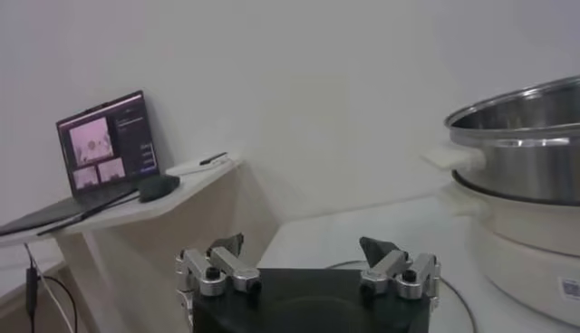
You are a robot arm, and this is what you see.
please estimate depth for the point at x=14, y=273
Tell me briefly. It's roughly 127.1 cm from the lens.
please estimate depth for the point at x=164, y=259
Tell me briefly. It's roughly 99.6 cm from the lens.
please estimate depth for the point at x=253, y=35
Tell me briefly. It's roughly 73.9 cm from the lens.
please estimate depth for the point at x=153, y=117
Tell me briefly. It's roughly 87.3 cm from the lens.
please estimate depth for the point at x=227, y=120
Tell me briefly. It's roughly 81.3 cm from the lens.
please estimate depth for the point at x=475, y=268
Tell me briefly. It's roughly 43.5 cm from the lens.
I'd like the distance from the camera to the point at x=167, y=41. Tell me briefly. Its depth is about 80.5 cm.
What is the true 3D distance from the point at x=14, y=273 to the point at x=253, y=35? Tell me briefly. The distance is about 144.6 cm.
